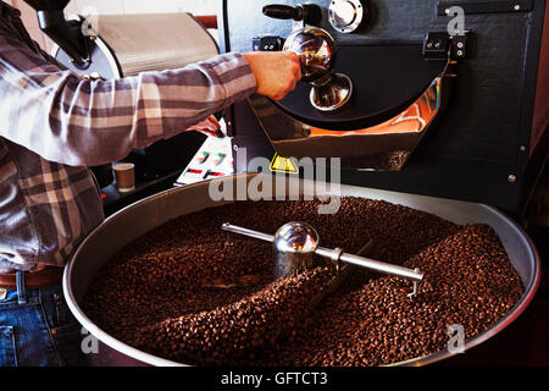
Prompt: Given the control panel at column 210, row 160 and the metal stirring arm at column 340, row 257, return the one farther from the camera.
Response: the control panel

